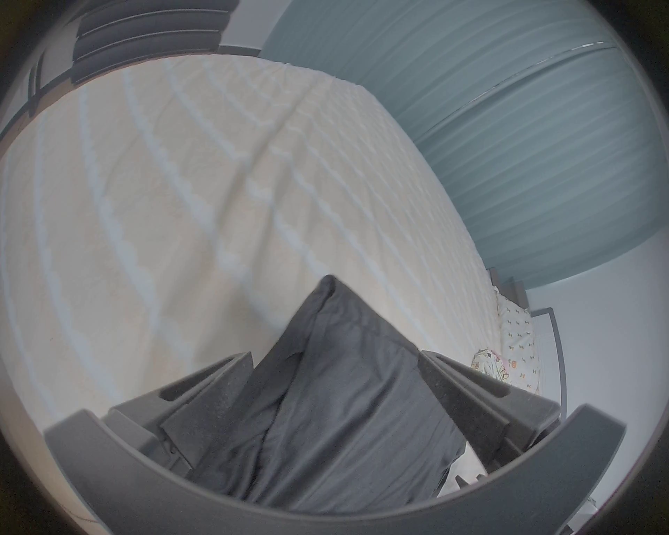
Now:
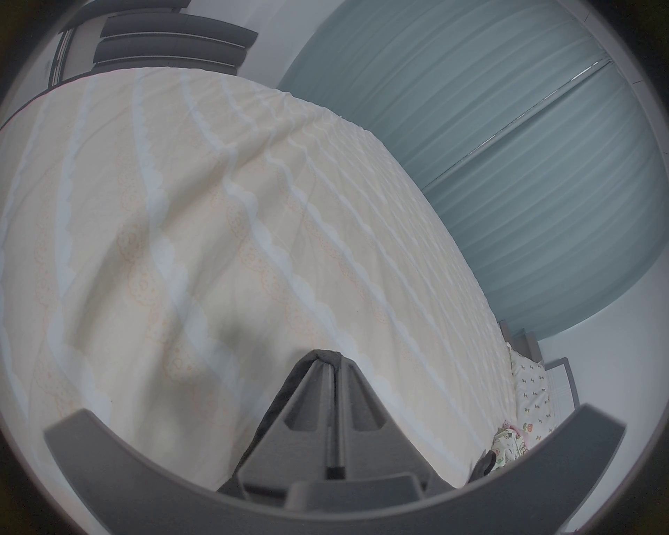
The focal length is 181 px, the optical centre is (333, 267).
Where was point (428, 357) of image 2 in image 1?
[406, 261]
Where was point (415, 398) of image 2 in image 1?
[397, 282]
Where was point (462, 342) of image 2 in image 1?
[440, 264]
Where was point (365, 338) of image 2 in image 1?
[361, 236]
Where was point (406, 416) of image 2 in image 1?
[391, 290]
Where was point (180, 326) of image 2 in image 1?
[270, 217]
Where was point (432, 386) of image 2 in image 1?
[410, 280]
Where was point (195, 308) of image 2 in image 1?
[276, 209]
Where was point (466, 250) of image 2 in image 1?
[458, 198]
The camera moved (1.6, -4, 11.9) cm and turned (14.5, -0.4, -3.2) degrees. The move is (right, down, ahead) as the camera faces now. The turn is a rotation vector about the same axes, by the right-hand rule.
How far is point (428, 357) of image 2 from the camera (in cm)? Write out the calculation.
In image 1: (406, 261)
Lens distortion: too large to triangulate
Depth by eye: about 21.0 cm
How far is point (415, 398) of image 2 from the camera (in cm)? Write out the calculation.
In image 1: (397, 282)
Lens distortion: too large to triangulate
Depth by eye: about 16.2 cm
